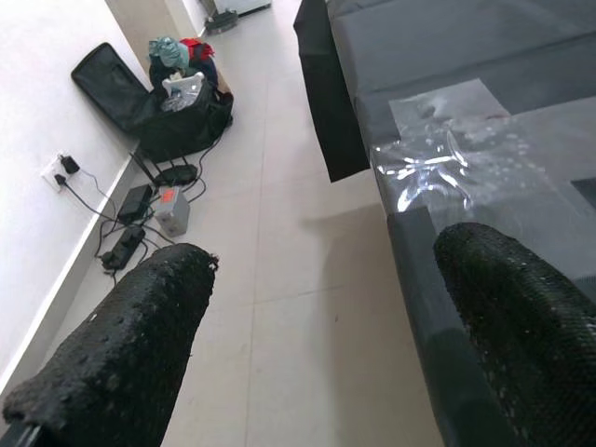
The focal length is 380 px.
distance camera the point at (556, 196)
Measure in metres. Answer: Around 0.153 metres.
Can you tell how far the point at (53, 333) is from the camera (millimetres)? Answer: Around 1274 millimetres.
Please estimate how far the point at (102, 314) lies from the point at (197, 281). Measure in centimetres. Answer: Around 2.8 centimetres.
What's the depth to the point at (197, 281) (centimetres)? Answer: Around 9.2 centimetres.
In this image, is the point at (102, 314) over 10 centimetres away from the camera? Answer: No.
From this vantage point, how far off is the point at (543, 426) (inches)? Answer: Around 2.5 inches.
